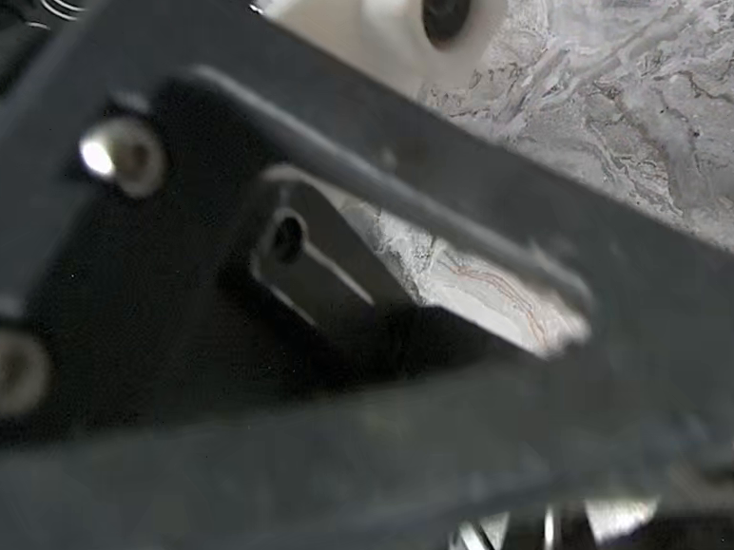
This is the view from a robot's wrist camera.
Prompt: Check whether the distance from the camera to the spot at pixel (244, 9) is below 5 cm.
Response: nope

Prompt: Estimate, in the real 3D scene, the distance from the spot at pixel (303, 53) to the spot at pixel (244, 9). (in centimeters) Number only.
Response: 0.9

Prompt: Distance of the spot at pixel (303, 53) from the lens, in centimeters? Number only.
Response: 7.8

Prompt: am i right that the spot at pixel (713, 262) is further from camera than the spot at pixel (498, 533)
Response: nope

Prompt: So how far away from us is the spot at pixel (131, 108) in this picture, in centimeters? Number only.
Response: 7.7

